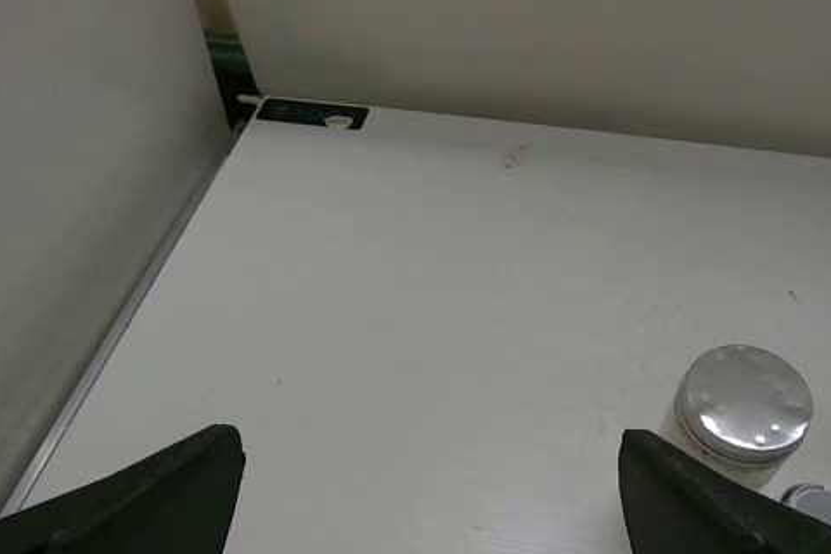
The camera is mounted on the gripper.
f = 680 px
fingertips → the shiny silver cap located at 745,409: 0.21 meters
